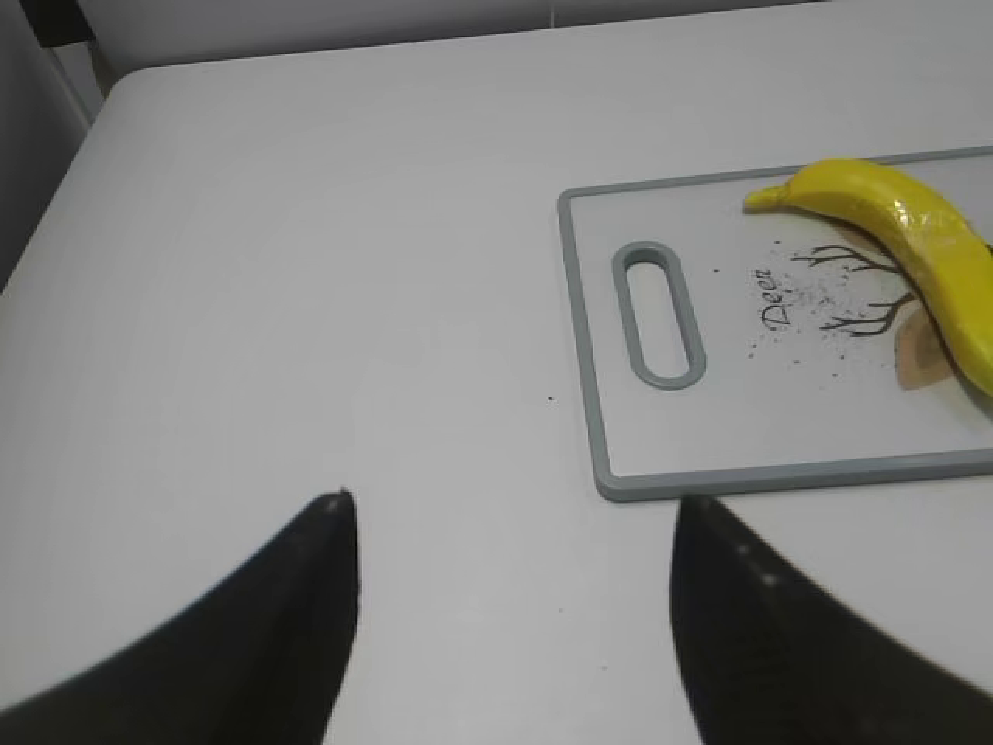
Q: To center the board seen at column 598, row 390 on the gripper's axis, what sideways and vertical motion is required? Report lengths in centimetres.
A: Move 4.8 centimetres to the right and 9.0 centimetres down.
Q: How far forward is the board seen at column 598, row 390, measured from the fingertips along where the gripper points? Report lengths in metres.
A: 0.273 metres or so.
